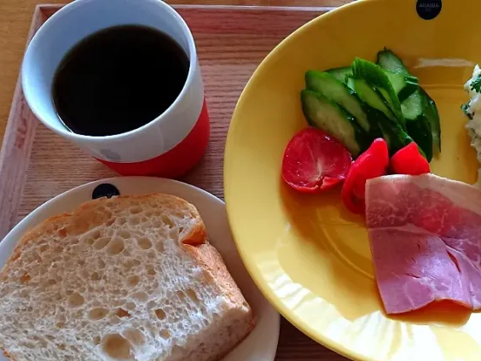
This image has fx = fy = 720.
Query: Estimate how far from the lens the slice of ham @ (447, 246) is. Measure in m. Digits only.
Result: 0.392
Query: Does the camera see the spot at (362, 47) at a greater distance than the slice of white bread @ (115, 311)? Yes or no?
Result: Yes.
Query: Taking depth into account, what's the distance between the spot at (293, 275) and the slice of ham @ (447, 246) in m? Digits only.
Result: 0.089
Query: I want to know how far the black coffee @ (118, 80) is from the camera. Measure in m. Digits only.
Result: 0.376
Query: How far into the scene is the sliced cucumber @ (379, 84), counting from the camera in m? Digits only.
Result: 0.395
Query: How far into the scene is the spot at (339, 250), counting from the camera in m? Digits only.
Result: 0.391
